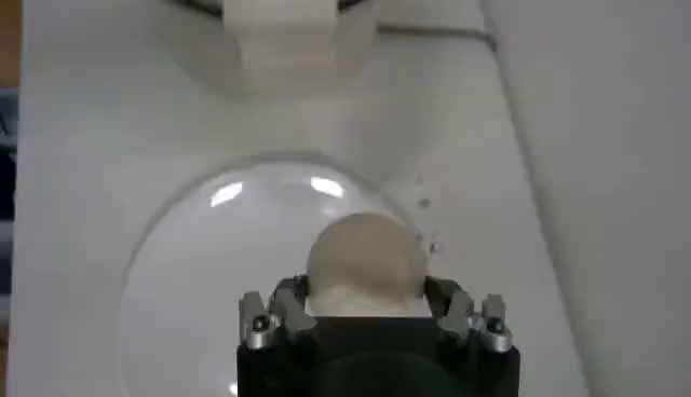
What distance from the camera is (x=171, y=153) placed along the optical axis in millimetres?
382

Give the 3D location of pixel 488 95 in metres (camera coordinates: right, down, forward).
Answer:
(0.175, -0.139, 0.448)

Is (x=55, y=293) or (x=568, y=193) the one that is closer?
(x=55, y=293)

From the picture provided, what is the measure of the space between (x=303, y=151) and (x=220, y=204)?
0.10m

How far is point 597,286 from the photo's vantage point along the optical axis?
0.41 m

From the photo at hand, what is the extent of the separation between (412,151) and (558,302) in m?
0.24

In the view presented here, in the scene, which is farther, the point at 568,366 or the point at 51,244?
the point at 568,366

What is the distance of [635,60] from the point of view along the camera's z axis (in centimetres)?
34.5

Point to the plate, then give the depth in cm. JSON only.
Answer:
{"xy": [193, 291], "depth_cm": 35.2}

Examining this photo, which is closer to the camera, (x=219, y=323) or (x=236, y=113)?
(x=219, y=323)

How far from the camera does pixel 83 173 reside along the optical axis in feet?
1.20

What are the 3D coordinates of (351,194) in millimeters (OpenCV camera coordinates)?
(2, -12, 391)

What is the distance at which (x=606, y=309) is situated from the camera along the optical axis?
0.40 meters

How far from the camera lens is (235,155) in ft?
1.27

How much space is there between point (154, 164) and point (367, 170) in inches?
8.98

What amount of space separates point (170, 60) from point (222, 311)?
28.6 cm

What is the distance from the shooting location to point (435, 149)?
0.42 metres

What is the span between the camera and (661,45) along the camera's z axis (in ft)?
1.06
